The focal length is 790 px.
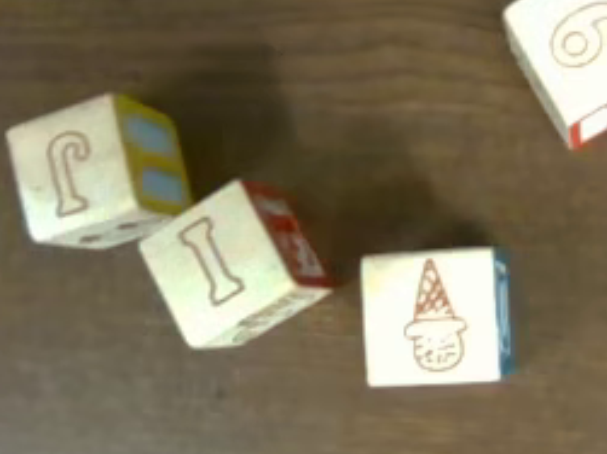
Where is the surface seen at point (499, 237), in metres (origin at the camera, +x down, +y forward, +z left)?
(0.003, 0.193, -0.049)

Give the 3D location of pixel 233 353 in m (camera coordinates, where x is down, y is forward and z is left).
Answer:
(0.034, 0.215, 0.018)

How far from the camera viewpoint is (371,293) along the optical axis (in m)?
0.172

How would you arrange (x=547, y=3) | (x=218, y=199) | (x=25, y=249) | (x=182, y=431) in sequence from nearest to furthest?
(x=547, y=3), (x=218, y=199), (x=182, y=431), (x=25, y=249)

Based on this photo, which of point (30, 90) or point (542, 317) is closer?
point (542, 317)

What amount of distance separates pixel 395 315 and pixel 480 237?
39mm

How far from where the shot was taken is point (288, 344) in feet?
0.688

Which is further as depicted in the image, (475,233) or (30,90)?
(30,90)

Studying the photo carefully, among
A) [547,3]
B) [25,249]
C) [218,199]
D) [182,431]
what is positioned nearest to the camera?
[547,3]

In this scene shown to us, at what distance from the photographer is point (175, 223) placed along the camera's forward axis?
0.619 feet

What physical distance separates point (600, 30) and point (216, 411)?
0.136 meters

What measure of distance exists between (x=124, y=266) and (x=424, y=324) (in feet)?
0.317

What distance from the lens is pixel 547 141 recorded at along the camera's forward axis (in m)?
0.191

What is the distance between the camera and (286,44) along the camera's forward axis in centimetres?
21.7

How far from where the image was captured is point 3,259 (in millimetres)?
241

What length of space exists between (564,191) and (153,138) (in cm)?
10.4

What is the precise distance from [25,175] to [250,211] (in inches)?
2.30

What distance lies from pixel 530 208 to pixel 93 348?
126mm

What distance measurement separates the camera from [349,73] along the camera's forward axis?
0.210m

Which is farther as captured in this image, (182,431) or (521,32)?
(182,431)

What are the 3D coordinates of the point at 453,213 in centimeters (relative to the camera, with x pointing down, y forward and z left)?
(-0.3, 19.8, -3.8)

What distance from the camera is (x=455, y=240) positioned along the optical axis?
19.7cm

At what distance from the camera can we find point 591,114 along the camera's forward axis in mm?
166
